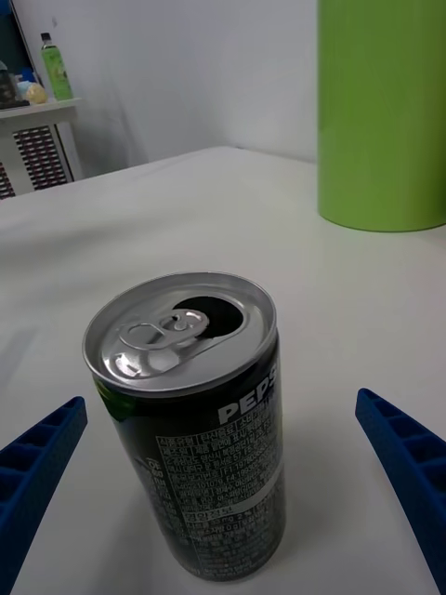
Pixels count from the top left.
**I'd like to know the width of the can.
1: 0.07m
2: 0.05m
3: 0.03m**
2

